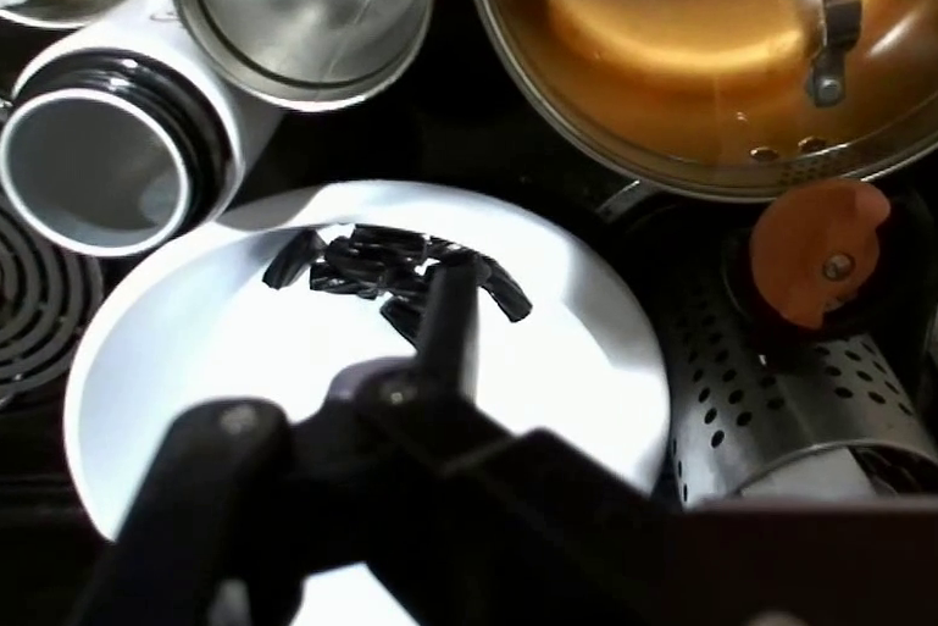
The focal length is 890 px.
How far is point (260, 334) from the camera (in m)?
0.532
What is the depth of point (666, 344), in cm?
46.8
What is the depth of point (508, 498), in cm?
8.8
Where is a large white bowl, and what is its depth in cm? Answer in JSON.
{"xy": [199, 337], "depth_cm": 49.6}
